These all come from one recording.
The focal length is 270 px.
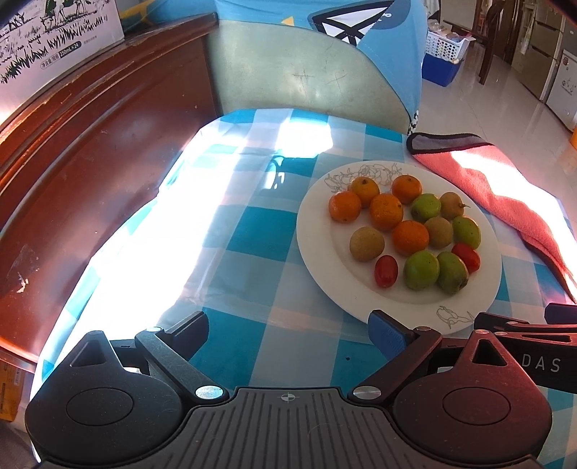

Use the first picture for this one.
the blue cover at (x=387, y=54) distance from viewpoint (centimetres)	26.5
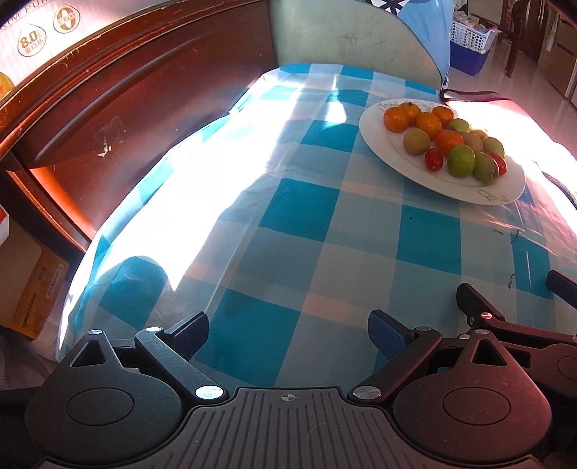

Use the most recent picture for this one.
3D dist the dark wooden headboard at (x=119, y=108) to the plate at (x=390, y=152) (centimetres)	26.0
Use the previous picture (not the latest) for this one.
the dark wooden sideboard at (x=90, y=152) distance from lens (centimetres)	18.9
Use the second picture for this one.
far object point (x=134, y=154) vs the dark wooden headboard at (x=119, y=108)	point (x=134, y=154)
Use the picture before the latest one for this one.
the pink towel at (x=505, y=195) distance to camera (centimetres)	25.4
